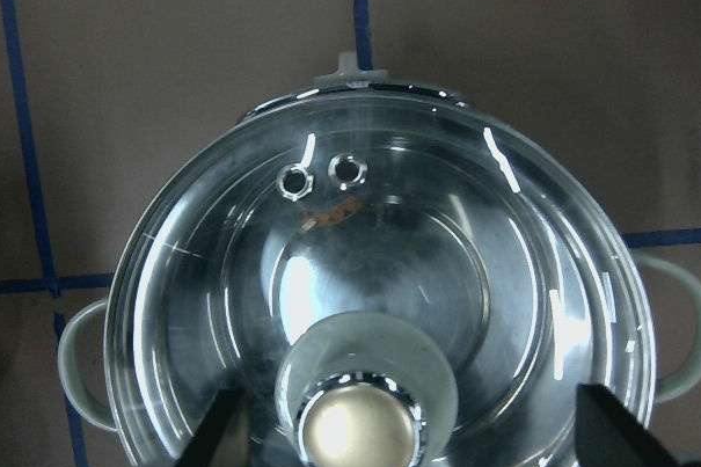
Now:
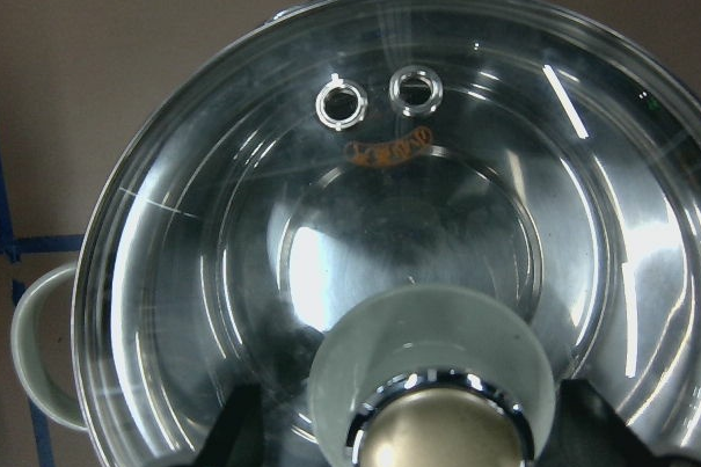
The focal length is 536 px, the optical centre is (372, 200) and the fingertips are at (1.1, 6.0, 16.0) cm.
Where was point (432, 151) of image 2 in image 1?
[389, 200]
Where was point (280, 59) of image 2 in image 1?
[257, 143]
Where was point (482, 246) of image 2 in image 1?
[438, 278]
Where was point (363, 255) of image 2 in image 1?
[339, 287]
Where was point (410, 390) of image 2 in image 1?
[342, 384]
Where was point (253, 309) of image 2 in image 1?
[249, 330]
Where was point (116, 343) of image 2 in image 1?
[137, 361]
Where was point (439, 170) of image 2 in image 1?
[399, 217]
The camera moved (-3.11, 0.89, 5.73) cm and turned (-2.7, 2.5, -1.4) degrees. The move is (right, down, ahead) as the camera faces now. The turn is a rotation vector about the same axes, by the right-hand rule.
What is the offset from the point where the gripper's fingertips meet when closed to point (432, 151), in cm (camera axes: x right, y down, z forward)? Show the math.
Match in image 1: (389, 200)
Lens distortion: small
Corrected for the turn = (389, 200) rotated by (2.7, -2.5, 1.4) degrees = (366, 175)
Parallax in x = 366 - 432 = -66 px
Pixels from centre = 366 - 372 = -6 px
Depth = (focal length * move right - pixels from centre * move ahead) / parallax = (536 * (-3.11) - (-6) * 5.73) / (-66) = (-1666.96 - (-34.38)) / (-66) = -1632.58 / (-66) = 24.7 cm
Right of the camera = (x - centre x) * depth / focal length = (432 - 372) * 24.7 / 536 = 2.8 cm
Down from the camera = (y - centre y) * depth / focal length = (151 - 200) * 24.7 / 536 = -2.3 cm
Offset = (right, down, depth) - fingertips = (2.8, -2.3, 24.7) - (1.1, 6.0, 16.0) = (1.7, -8.3, 8.7) cm
Between the fingers? no
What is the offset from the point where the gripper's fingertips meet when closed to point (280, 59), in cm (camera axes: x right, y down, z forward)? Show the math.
Match in image 1: (257, 143)
Lens distortion: small
Corrected for the turn = (257, 143) rotated by (2.7, -2.5, 1.4) degrees = (233, 113)
Parallax in y = 113 - 59 = 54 px
Pixels from centre = 113 - 200 = -87 px
Depth = (focal length * move down - pixels from centre * move ahead) / parallax = (536 * 0.89 - (-87) * 5.73) / 54 = (477.04 - (-498.51)) / 54 = 975.55 / 54 = 18.1 cm
Right of the camera = (x - centre x) * depth / focal length = (280 - 372) * 18.1 / 536 = -3.1 cm
Down from the camera = (y - centre y) * depth / focal length = (59 - 200) * 18.1 / 536 = -4.8 cm
Offset = (right, down, depth) - fingertips = (-3.1, -4.8, 18.1) - (1.1, 6.0, 16.0) = (-4.2, -10.8, 2.1) cm
Between the fingers? no
